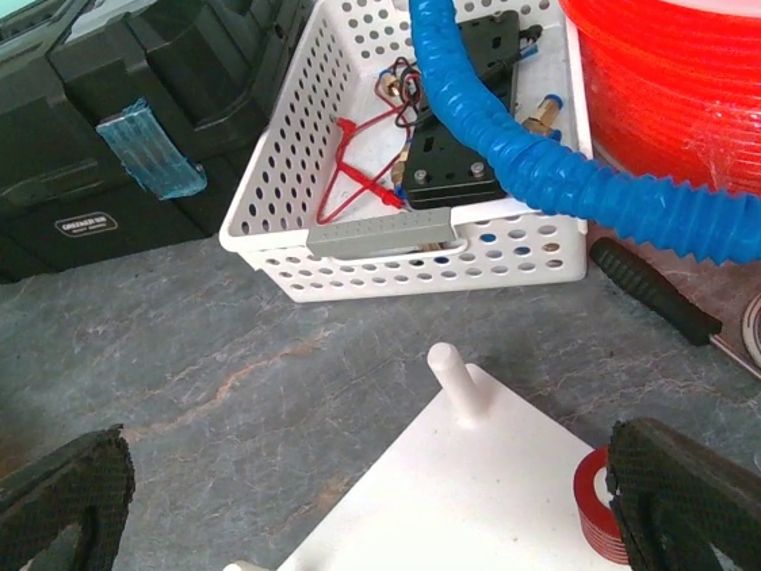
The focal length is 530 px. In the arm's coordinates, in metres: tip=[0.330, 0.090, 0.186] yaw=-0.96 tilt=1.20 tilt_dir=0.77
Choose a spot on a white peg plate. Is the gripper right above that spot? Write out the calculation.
White peg plate: pixel (488, 517)
Spot straight below the gripper: below the picture
Gap right in the picture ≈ -0.004 m
Gap up in the picture ≈ 0.029 m
Picture right, in the arm's axes = (cos(yaw), sin(yaw)) = (cos(-0.96), sin(-0.96)) = (0.574, -0.819)
Picture up, in the arm's axes = (-sin(yaw), cos(yaw)) = (0.819, 0.574)
Move = gap right * picture right + gap up * picture up = -0.004 * (0.574, -0.819) + 0.029 * (0.819, 0.574) = (0.021, 0.020) m
Target = tip + move = (0.330, 0.090) + (0.021, 0.020) = (0.351, 0.110) m
Length of the move = sqrt(0.021^2 + 0.020^2) = 0.029 m
Lined up (within 0.02 m)? 0.029 >= 0.02, so no
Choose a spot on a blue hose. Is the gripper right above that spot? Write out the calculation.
Blue hose: pixel (517, 152)
Spot straight below the gripper: below the picture
Gap right in the picture ≈ 0.046 m
Gap up in the picture ≈ 0.146 m
Picture right, in the arm's axes = (cos(yaw), sin(yaw)) = (cos(-0.96), sin(-0.96)) = (0.574, -0.819)
Picture up, in the arm's axes = (-sin(yaw), cos(yaw)) = (0.819, 0.574)
Move = gap right * picture right + gap up * picture up = 0.046 * (0.574, -0.819) + 0.146 * (0.819, 0.574) = (0.146, 0.046) m
Target = tip + move = (0.330, 0.090) + (0.146, 0.046) = (0.476, 0.136) m
Length of the move = sqrt(0.146^2 + 0.046^2) = 0.153 m
Lined up (within 0.02 m)? 0.153 >= 0.02, so no
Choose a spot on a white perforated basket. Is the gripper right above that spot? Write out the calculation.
White perforated basket: pixel (382, 240)
Spot straight below the gripper: below the picture
Gap right in the picture ≈ -0.026 m
Gap up in the picture ≈ 0.146 m
Picture right, in the arm's axes = (cos(yaw), sin(yaw)) = (cos(-0.96), sin(-0.96)) = (0.574, -0.819)
Picture up, in the arm's axes = (-sin(yaw), cos(yaw)) = (0.819, 0.574)
Move = gap right * picture right + gap up * picture up = -0.026 * (0.574, -0.819) + 0.146 * (0.819, 0.574) = (0.105, 0.105) m
Target = tip + move = (0.330, 0.090) + (0.105, 0.105) = (0.435, 0.195) m
Length of the move = sqrt(0.105^2 + 0.105^2) = 0.148 m
Lined up (within 0.02 m)? 0.148 >= 0.02, so no
